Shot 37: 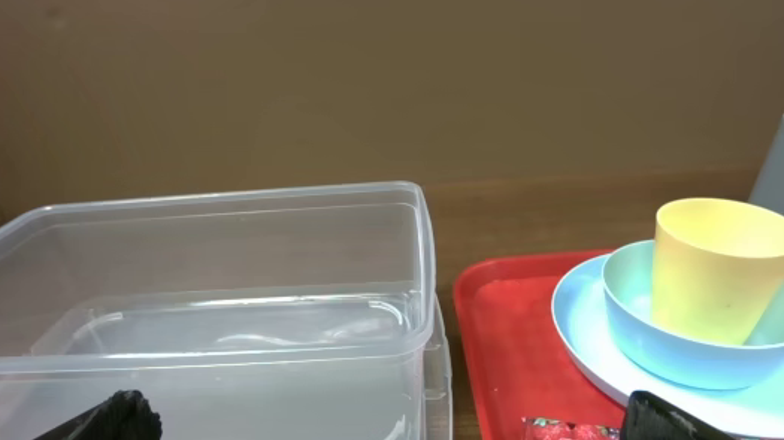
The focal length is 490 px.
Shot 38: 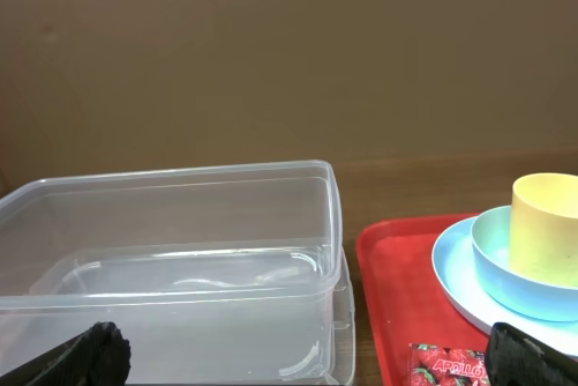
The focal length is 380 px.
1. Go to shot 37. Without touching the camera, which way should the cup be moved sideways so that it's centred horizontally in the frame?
left
